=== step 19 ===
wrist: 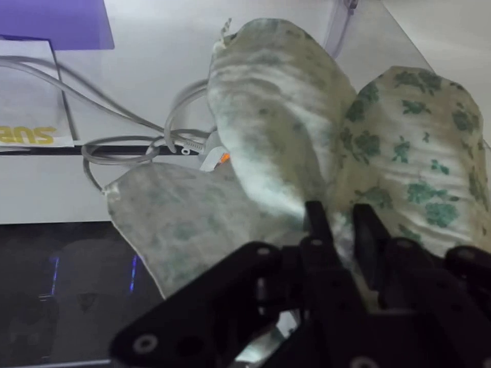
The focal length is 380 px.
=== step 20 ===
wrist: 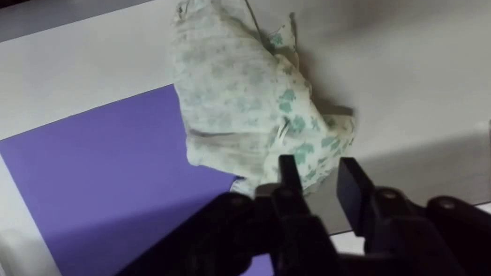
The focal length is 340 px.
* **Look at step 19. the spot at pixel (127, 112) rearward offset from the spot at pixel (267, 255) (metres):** 0.42
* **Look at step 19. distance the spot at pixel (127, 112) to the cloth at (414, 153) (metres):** 0.45
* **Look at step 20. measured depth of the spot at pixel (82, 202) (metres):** 0.41
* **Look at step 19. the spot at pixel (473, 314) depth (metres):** 0.08
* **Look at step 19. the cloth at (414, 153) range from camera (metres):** 0.17
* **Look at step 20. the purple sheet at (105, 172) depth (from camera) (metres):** 0.41
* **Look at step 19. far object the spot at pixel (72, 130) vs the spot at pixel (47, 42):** spot at pixel (72, 130)
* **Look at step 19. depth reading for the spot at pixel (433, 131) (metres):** 0.17
